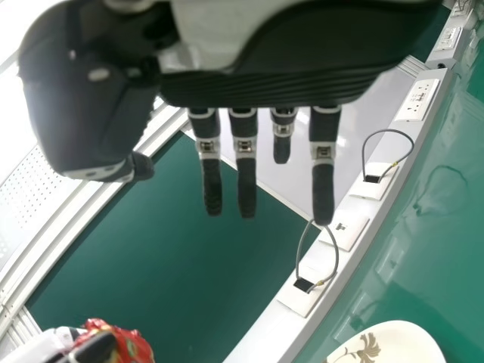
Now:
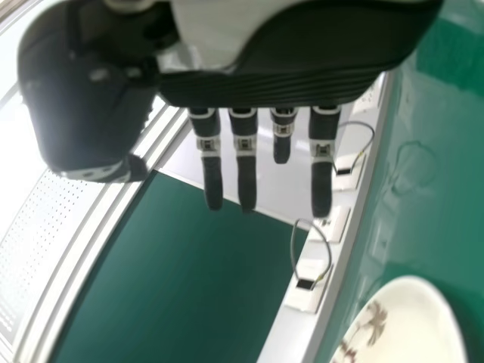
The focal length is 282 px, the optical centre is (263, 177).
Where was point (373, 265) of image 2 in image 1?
[377, 283]
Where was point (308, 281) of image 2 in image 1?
[307, 282]
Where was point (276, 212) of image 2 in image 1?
[292, 203]
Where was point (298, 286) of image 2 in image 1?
[295, 284]
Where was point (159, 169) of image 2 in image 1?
[186, 133]
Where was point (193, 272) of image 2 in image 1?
[195, 244]
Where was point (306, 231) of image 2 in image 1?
[319, 230]
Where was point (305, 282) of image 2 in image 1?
[304, 283]
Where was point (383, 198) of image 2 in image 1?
[405, 217]
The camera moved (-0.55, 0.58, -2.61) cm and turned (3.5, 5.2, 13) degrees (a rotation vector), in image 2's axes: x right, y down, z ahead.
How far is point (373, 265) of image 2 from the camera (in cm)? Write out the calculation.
Match in image 1: (377, 283)
Lens distortion: too large to triangulate
Depth by eye: about 44.5 cm
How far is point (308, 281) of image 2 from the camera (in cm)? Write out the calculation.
Match in image 1: (307, 282)
Lens distortion: too large to triangulate
Depth by eye: about 53.4 cm
